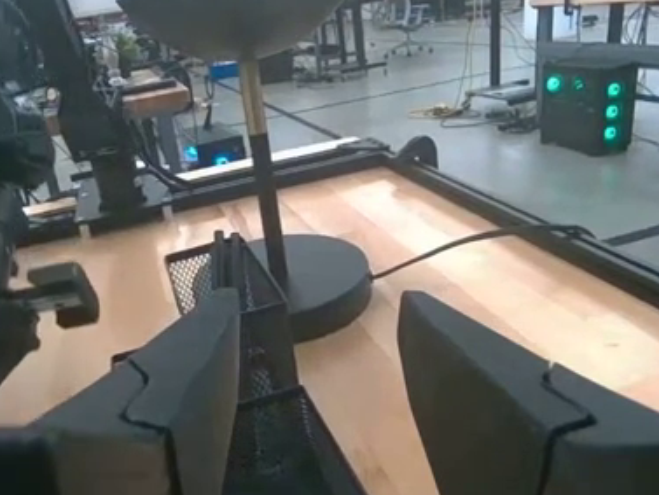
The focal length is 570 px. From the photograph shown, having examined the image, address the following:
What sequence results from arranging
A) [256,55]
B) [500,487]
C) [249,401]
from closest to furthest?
[500,487] < [249,401] < [256,55]

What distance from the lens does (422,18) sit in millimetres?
4784

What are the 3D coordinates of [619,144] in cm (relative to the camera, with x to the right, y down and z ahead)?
(158.1, -56.9, 330.5)

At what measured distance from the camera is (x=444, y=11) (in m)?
4.71

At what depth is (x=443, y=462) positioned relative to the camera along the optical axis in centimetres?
8.9

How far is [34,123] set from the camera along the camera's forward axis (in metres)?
0.45

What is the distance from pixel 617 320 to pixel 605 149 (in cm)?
318.0

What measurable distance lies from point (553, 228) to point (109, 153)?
51.6 cm

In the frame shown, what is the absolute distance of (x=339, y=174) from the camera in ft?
2.73

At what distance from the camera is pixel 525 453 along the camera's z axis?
67mm

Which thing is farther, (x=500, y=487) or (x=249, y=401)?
(x=249, y=401)

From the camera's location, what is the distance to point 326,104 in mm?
4342

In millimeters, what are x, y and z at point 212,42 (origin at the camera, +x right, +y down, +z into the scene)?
(-81, -142, 385)

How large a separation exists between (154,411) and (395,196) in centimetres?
67.4

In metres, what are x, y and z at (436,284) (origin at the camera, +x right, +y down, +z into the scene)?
(0.090, 0.032, 0.508)

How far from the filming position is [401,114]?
13.099 ft

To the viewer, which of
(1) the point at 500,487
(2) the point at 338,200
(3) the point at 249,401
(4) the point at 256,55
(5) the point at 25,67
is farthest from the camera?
(2) the point at 338,200

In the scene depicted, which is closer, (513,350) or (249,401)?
(513,350)

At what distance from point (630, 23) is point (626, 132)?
749mm

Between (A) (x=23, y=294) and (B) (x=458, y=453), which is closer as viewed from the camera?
(B) (x=458, y=453)

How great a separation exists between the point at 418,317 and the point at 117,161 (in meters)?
0.69

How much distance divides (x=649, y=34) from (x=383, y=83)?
1867 mm

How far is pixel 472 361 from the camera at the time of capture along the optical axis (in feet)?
0.26
